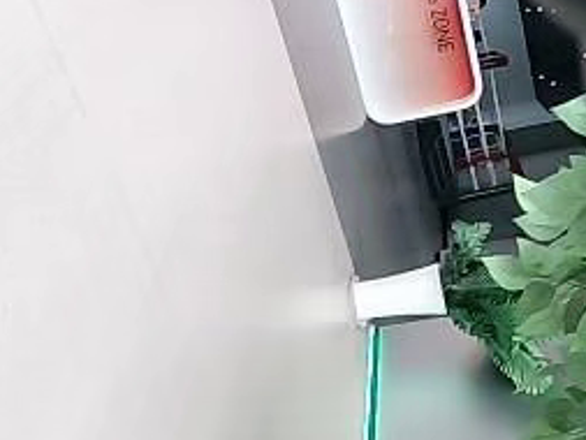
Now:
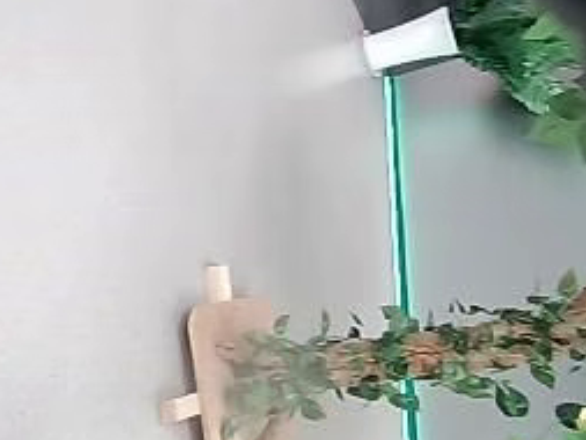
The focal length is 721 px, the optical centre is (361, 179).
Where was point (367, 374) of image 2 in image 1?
out of view
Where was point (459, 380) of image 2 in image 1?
out of view
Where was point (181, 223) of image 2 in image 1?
out of view
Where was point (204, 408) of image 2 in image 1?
out of view
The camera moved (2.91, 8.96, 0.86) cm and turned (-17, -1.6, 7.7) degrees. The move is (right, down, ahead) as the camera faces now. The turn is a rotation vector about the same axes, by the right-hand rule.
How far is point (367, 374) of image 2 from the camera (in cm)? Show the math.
In image 1: out of view, so can't triangulate
Depth ≈ 83.8 cm
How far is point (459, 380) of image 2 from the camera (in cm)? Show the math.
In image 1: out of view, so can't triangulate
Depth ≈ 81.9 cm
